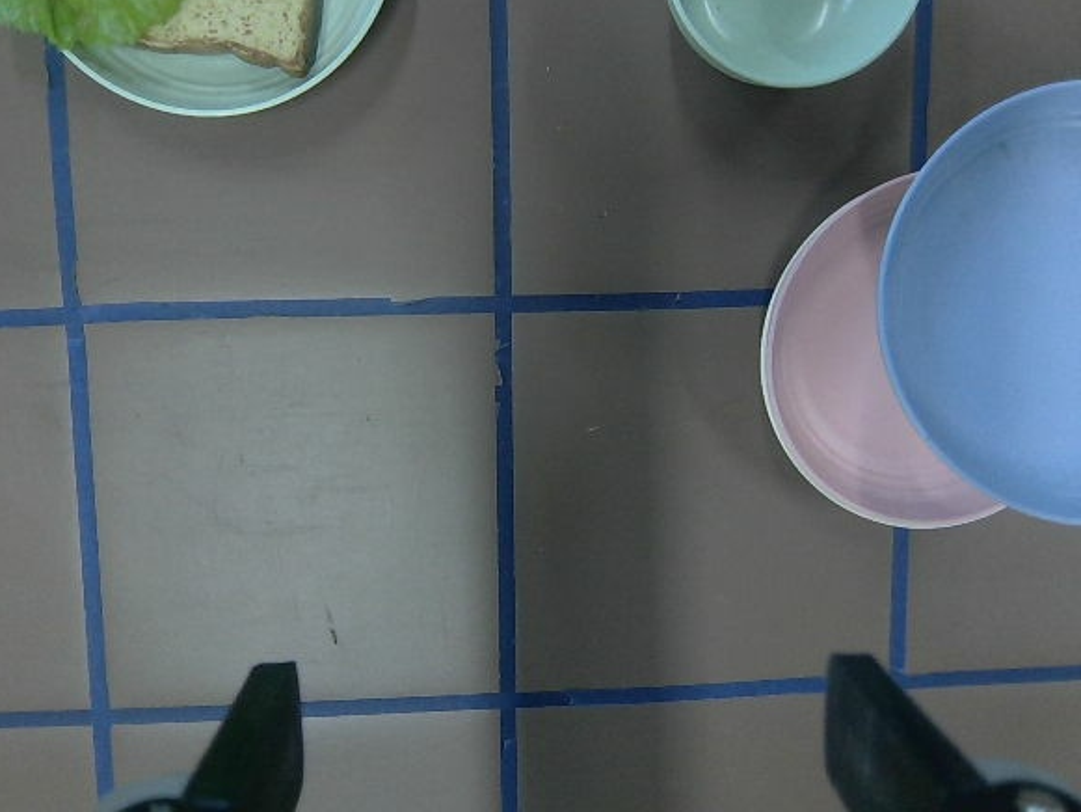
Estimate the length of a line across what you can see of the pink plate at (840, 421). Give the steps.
True span ≈ 17.9 cm
Edges: (821, 225), (903, 525)
Apparent span = √((903 - 821)² + (525 - 225)²) = 311 px
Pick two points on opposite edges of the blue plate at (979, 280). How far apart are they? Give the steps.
True span ≈ 18.2 cm
Edges: (979, 116), (979, 487)
Apparent span = 487 - 116 = 371 px
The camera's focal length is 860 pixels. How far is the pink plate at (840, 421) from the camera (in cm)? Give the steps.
Distance = focal length · true span / apparent span = 860 · 17.9 / 311 = 49.5 cm
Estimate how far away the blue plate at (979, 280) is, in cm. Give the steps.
Distance = focal length · true span / apparent span = 860 · 18.2 / 371 = 42.2 cm
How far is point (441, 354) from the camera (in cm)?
49.8
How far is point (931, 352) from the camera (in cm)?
45.2
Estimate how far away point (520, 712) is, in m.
0.53
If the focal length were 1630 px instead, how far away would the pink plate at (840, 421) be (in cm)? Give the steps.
Distance = focal length · true span / apparent span = 1630 · 17.9 / 311 = 93.8 cm
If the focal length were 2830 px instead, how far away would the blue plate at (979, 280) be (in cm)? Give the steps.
Distance = focal length · true span / apparent span = 2830 · 18.2 / 371 = 138.8 cm
